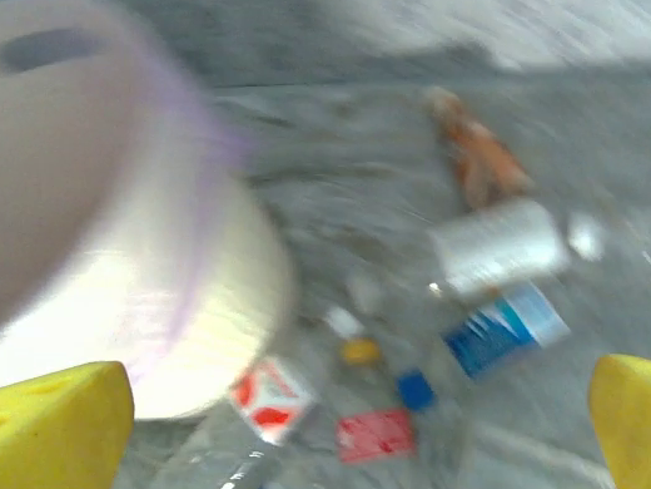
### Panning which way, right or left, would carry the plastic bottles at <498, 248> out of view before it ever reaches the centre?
left

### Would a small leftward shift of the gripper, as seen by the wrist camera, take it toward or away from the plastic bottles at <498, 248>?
away from

